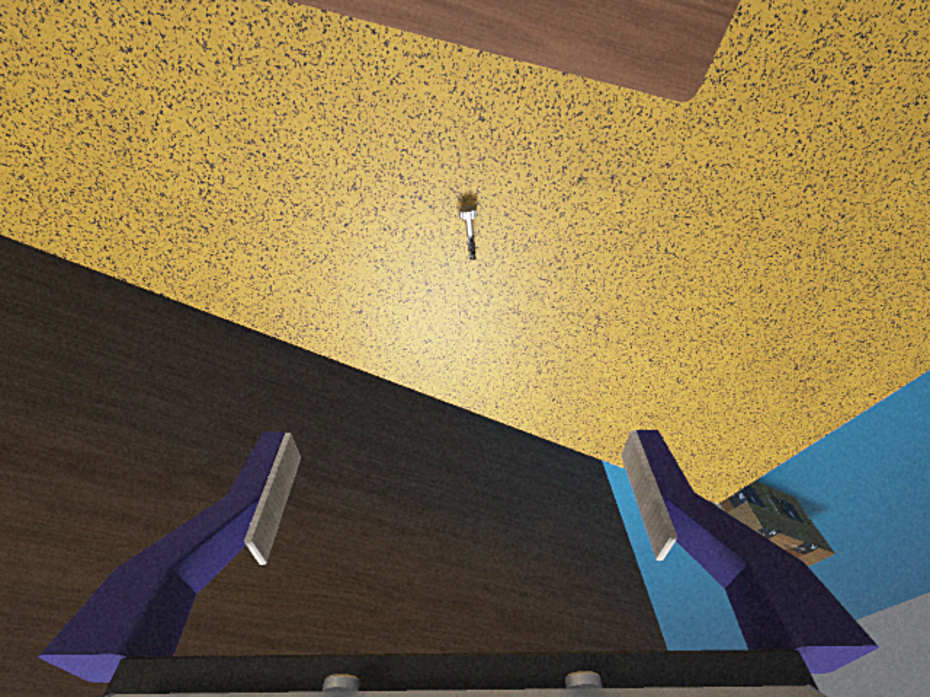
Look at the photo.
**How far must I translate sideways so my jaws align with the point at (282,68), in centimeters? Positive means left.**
11.0

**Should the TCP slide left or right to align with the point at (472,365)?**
right

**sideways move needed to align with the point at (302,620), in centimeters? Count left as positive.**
14.8

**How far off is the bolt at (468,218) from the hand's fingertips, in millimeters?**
245

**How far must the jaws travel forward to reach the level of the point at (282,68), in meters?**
0.255

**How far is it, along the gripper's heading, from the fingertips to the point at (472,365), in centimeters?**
24.9

